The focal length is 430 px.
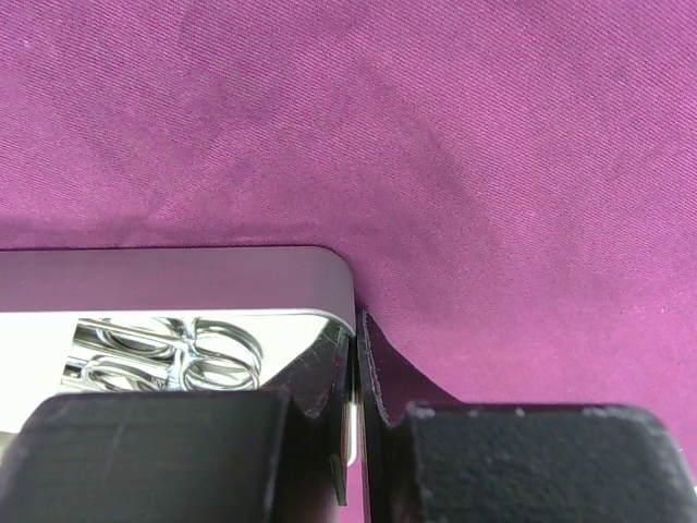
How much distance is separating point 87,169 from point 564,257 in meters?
0.143

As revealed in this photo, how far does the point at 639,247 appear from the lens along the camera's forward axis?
13.7cm

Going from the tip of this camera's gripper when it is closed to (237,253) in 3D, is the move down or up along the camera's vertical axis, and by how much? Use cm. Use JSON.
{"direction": "up", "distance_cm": 2.2}

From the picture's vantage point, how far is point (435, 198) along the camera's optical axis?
0.405 feet

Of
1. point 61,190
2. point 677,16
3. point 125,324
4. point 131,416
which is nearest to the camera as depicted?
point 131,416

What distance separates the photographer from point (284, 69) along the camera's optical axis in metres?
0.100

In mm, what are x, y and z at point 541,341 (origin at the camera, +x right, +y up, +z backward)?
(72, -28, -166)

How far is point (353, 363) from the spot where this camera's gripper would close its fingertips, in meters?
0.027

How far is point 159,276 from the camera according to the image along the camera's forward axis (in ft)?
0.398

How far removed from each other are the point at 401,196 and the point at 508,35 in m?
0.047

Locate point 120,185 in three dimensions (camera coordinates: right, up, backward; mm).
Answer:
(-65, 23, -116)

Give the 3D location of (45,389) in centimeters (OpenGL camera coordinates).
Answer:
(-11.8, -4.6, -16.1)

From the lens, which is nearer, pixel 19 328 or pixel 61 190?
pixel 61 190

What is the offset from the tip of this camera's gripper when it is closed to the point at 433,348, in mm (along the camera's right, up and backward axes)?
(31, -13, -15)

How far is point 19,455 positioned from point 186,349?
0.413 feet

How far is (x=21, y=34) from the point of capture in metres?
0.093

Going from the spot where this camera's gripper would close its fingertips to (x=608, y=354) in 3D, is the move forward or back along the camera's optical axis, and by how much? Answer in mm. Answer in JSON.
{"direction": "forward", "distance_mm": 22}

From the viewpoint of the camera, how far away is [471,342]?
164mm

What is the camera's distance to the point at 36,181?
0.114m

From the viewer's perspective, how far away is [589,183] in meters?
0.122

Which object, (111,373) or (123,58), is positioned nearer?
(123,58)

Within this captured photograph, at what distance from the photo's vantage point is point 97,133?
0.107m

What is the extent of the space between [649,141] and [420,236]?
0.067 meters

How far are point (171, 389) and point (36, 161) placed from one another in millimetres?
91

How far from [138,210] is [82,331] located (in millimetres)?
54

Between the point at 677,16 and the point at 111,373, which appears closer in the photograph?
the point at 677,16

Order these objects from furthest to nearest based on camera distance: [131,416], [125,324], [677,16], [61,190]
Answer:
[125,324] > [61,190] > [677,16] > [131,416]
